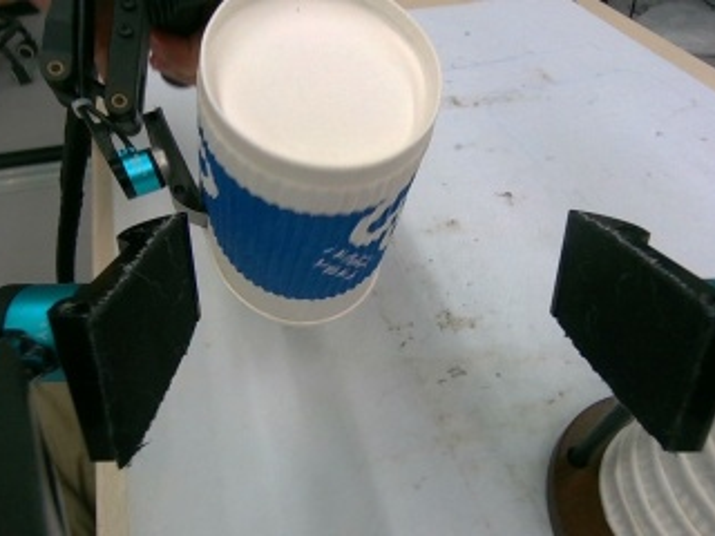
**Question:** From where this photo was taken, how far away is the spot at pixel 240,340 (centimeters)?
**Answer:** Maybe 25.4 cm.

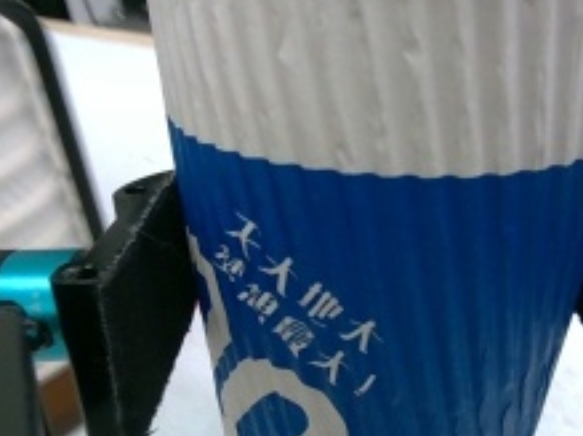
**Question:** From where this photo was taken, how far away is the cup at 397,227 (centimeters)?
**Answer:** Maybe 6.6 cm.

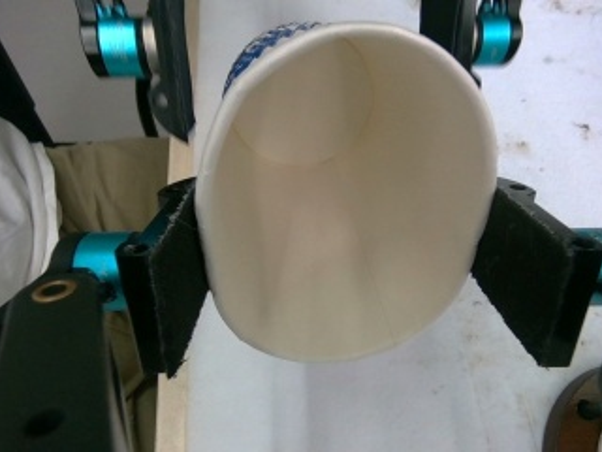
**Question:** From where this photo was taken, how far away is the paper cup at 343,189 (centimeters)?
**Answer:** Maybe 15.3 cm.

